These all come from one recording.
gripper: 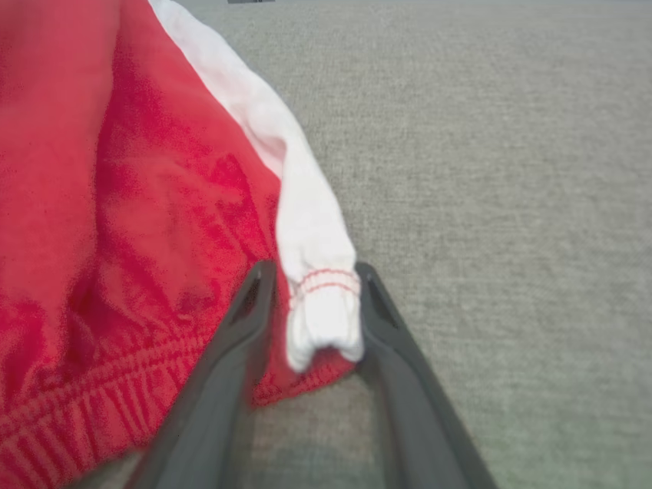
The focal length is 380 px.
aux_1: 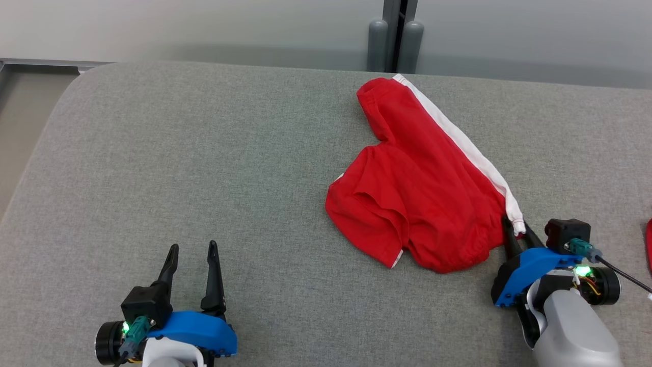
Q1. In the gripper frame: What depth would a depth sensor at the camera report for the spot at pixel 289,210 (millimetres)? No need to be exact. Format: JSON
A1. {"result_mm": 101}

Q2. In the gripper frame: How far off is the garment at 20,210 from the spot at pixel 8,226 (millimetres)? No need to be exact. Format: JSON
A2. {"result_mm": 5}

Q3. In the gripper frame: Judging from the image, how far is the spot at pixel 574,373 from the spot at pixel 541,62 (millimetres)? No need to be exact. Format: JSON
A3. {"result_mm": 132}

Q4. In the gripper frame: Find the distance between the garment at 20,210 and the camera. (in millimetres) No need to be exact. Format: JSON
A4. {"result_mm": 97}

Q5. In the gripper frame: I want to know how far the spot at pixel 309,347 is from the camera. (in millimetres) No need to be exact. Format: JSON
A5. {"result_mm": 80}

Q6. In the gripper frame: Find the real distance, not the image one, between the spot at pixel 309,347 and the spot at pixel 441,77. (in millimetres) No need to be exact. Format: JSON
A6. {"result_mm": 123}

